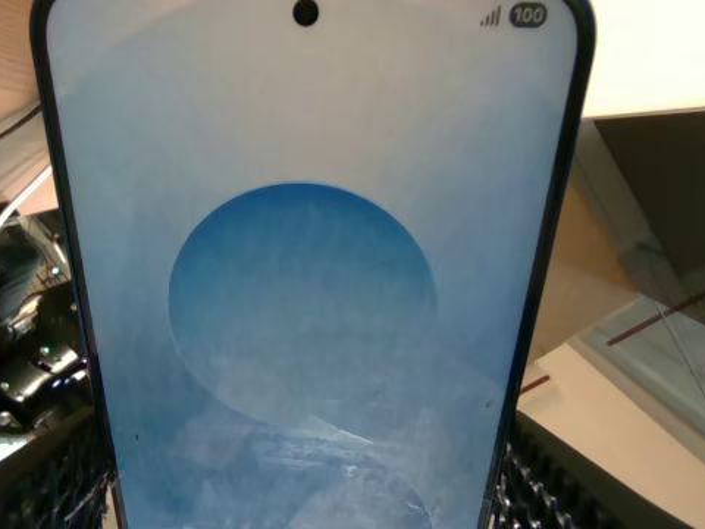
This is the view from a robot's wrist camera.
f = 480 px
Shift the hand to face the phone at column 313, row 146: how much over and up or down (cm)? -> right 0.2 / up 5.7
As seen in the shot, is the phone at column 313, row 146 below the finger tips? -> no
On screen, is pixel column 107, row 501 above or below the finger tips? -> below
